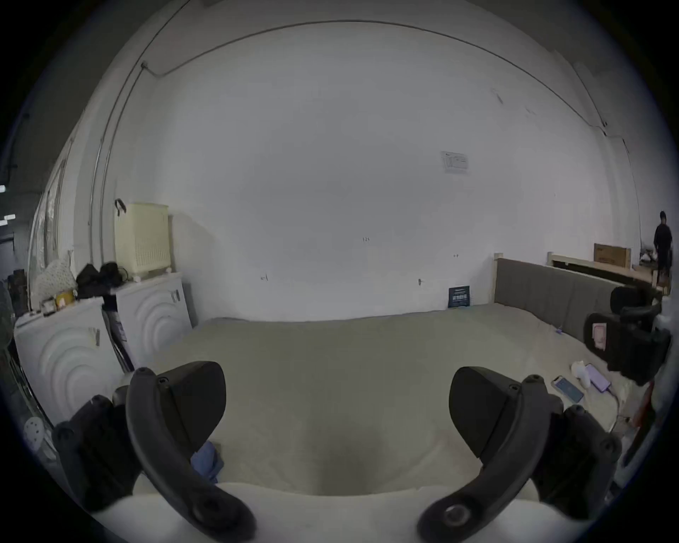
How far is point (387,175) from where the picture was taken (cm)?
111.2
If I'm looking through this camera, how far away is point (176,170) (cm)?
106.7
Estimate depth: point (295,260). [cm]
118.5
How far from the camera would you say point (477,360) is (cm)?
59.5
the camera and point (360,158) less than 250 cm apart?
yep
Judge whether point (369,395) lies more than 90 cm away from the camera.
nope
